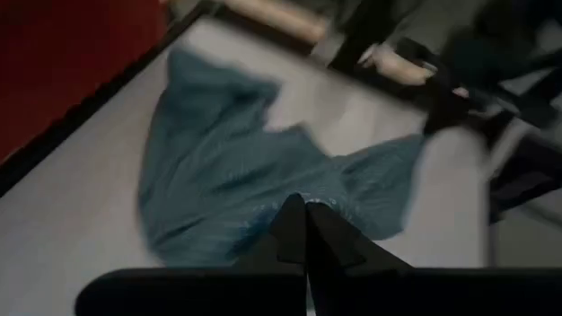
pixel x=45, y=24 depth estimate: 35.0 centimeters
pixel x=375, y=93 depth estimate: 67.5 centimeters
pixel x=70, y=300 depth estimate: 35.2 centimeters
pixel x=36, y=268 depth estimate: 36.3 centimeters
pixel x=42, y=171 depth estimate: 42.9 centimeters
